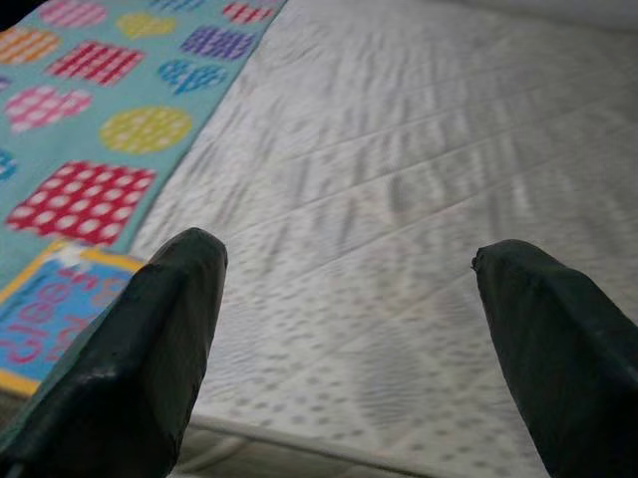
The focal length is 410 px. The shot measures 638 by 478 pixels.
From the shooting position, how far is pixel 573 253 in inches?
22.12

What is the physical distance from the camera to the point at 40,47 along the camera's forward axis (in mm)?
773

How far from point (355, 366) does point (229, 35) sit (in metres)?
0.81

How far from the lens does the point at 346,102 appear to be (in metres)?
0.76

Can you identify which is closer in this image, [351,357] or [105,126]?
[351,357]

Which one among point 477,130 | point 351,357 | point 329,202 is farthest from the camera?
point 477,130

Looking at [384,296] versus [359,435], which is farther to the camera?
[384,296]

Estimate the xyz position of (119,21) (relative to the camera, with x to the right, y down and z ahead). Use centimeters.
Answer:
(-44.7, -47.7, 88.1)

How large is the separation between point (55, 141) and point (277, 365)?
0.48 m

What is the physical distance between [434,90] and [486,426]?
2.197 feet

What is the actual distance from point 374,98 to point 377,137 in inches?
5.41

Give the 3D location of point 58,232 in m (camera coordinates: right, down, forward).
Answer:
(-0.314, -0.006, 0.477)

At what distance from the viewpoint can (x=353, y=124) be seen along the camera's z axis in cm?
71.0

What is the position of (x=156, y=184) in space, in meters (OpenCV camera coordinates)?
(-0.227, -0.072, 0.550)

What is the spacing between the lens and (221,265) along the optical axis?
0.10 m

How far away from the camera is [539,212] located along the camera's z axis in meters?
0.61

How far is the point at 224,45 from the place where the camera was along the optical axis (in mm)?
869

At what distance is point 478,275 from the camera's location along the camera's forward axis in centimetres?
10.5

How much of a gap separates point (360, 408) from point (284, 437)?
76 millimetres

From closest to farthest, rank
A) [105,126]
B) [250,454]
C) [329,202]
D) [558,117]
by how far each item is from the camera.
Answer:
[250,454] < [329,202] < [105,126] < [558,117]

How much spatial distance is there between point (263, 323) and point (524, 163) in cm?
53.8

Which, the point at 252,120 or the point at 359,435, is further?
the point at 252,120

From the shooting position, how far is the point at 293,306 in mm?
450
